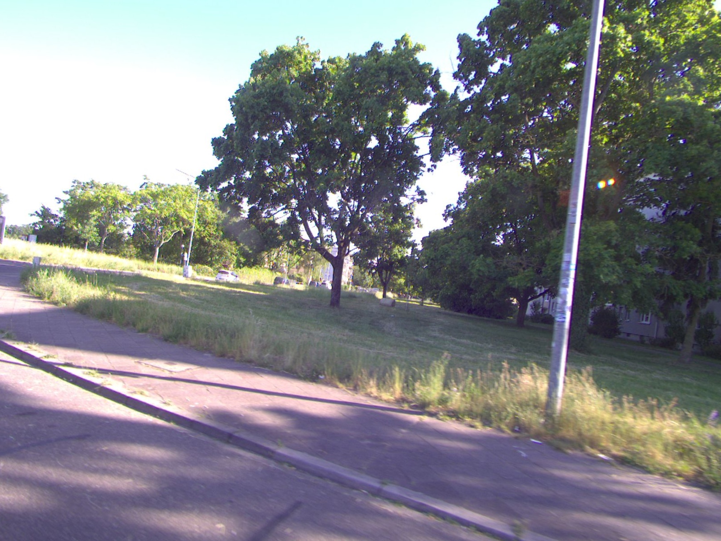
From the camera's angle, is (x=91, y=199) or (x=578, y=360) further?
(x=91, y=199)

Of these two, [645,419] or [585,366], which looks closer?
[645,419]

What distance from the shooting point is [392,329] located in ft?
58.3

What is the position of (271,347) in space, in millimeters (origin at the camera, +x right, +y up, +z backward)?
(-1583, -1301, -7727)

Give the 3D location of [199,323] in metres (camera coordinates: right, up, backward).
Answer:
(-3.11, -0.99, -8.39)

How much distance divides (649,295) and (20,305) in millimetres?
22101

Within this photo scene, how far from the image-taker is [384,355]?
31.7 ft

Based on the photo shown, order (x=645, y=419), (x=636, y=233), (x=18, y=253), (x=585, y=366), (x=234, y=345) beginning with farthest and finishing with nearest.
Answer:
(x=18, y=253) > (x=636, y=233) > (x=585, y=366) > (x=234, y=345) > (x=645, y=419)

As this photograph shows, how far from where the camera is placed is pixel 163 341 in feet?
25.8

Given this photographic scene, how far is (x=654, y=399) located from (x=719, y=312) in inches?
1293

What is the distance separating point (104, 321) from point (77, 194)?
2232 inches

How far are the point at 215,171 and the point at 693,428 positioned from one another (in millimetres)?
22456

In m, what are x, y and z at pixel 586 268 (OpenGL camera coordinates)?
(7.19, 0.04, -14.62)

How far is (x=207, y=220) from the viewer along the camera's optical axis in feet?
213

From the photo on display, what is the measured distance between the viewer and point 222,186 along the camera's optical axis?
1007 inches

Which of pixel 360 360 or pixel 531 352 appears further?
pixel 531 352

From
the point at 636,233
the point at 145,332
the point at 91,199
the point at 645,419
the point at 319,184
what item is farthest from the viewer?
the point at 91,199

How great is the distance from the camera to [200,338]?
7895mm

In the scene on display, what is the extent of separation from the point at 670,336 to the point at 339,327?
3084 centimetres

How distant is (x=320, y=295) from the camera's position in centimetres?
3867

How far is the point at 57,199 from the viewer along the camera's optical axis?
207 feet

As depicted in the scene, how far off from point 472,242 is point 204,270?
5480 cm

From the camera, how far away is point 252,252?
22.6 meters
